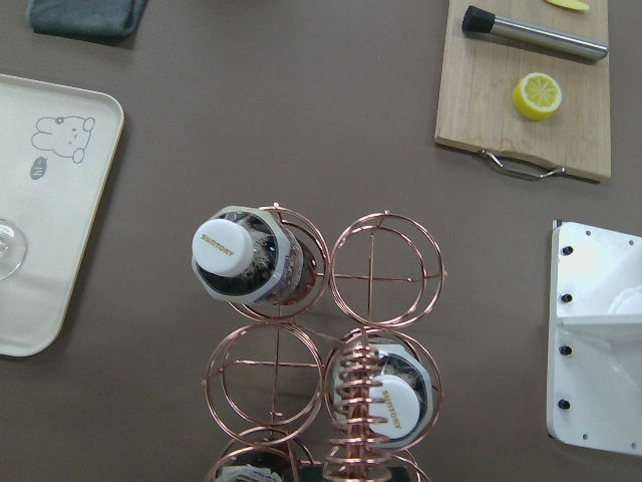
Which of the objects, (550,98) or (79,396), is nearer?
(79,396)

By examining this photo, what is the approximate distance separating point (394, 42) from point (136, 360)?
52.0 centimetres

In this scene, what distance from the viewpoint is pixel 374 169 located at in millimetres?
587

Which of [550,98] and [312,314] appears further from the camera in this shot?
[550,98]

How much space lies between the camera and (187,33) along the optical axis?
60.5 centimetres

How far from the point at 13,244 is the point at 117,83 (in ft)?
0.74

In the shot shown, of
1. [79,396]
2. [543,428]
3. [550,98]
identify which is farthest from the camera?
[550,98]

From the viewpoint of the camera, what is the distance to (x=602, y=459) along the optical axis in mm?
523

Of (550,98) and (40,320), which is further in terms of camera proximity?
(550,98)

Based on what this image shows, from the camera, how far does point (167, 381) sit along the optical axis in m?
0.49

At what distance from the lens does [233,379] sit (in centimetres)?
49.8

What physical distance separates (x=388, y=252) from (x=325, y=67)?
0.859 feet

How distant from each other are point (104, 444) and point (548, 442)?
18.68 inches

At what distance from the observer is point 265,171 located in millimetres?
568

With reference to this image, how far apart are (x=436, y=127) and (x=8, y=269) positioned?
52.4cm

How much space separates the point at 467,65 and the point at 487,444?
0.48 m

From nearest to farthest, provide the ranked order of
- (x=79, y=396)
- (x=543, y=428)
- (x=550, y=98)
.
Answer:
(x=79, y=396), (x=543, y=428), (x=550, y=98)

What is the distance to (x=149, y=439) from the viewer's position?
471mm

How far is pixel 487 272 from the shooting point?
0.57m

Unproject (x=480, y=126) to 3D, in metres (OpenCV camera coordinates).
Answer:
(0.207, -0.153, 0.607)

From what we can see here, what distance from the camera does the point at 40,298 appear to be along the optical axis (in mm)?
492

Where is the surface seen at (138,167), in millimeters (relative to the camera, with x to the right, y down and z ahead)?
(-214, -90, 547)

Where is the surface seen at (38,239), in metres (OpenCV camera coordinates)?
(-0.309, -0.005, 0.508)
